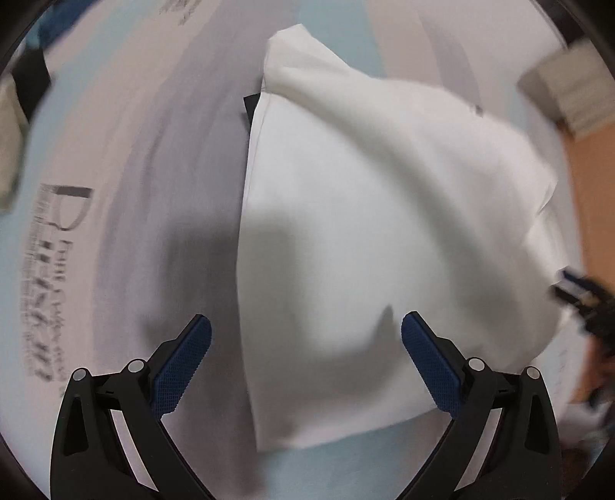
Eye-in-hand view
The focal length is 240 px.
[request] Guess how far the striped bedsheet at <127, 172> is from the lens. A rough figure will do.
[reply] Roughly 15 cm from the viewpoint.
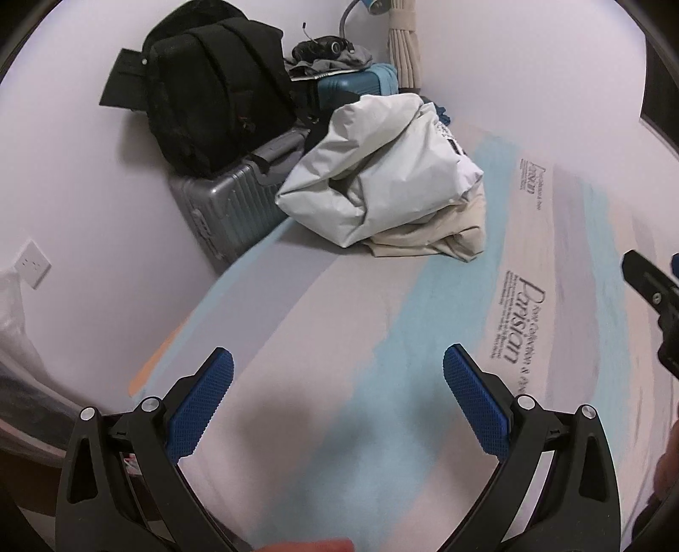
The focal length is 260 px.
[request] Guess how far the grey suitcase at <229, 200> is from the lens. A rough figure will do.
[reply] Roughly 46 cm from the viewpoint.
